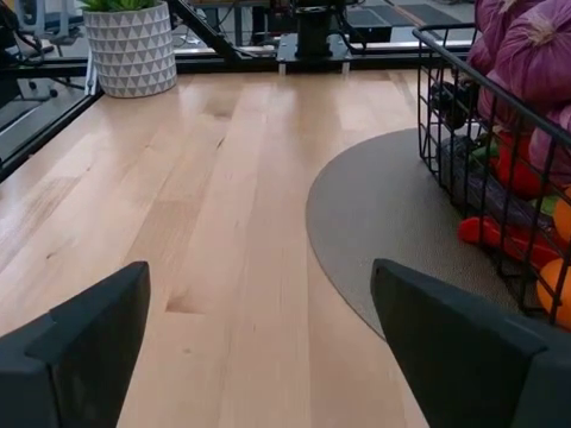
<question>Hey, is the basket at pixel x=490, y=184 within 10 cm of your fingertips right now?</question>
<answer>No.</answer>
